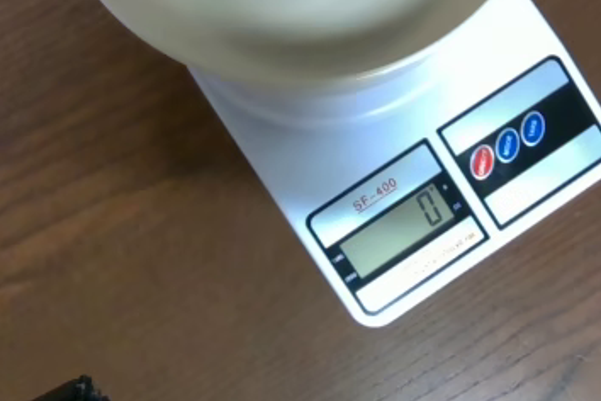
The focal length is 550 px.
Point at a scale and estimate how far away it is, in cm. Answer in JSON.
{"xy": [415, 165], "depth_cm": 25.4}
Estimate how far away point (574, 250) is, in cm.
27.2
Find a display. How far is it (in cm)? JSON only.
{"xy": [421, 214], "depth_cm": 25.5}
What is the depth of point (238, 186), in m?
0.27
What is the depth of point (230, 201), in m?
0.27
